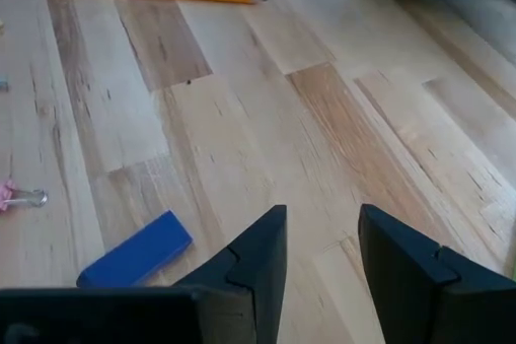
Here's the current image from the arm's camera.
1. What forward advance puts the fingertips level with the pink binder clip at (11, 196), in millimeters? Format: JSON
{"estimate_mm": 52}
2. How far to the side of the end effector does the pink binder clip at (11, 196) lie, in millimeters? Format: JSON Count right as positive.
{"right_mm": -155}
